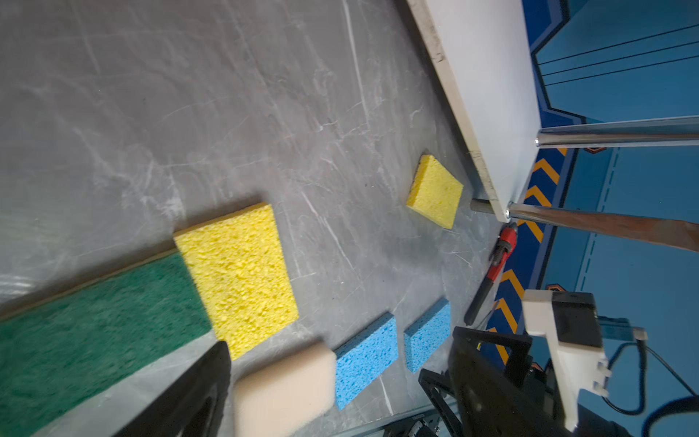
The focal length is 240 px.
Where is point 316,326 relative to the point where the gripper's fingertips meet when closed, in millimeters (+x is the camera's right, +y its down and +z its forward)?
(-30, 76, 200)

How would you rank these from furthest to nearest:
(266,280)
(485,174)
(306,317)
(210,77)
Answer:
(485,174) → (306,317) → (266,280) → (210,77)

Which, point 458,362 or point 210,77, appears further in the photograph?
point 210,77

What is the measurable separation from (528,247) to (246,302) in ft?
2.559

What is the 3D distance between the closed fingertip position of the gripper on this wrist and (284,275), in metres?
0.153

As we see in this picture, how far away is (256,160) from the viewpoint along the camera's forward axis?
0.221 m

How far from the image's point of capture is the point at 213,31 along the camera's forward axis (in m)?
0.187

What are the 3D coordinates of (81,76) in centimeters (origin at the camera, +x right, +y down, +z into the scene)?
(-16.0, -8.0, 15.0)

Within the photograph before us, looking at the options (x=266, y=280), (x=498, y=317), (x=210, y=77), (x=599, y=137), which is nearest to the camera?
(x=210, y=77)

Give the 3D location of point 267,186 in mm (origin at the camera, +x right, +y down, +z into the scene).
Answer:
(-70, -25, 231)

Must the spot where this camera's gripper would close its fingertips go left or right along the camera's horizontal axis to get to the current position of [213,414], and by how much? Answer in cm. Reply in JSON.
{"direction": "left", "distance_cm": 4.3}

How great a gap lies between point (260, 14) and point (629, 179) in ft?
2.849

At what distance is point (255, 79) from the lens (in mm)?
210

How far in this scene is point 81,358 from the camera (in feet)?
0.510

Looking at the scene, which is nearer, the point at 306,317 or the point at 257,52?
the point at 257,52

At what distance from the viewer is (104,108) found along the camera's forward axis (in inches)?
6.22

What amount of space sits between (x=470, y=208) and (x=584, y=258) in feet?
1.262

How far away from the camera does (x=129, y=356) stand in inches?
6.73

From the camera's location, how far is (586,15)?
17.23 inches

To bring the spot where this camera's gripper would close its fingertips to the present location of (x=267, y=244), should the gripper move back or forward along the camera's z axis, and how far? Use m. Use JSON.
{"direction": "forward", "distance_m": 0.126}

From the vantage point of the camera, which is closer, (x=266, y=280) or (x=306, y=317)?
(x=266, y=280)

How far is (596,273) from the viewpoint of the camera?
1.925 feet

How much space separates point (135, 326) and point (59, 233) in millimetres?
73

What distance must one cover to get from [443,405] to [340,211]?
0.206 metres

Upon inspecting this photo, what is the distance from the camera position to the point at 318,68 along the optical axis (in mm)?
244

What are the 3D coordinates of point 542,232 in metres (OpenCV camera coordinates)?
(0.563, 0.046, 0.683)

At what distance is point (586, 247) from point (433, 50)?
0.673 m
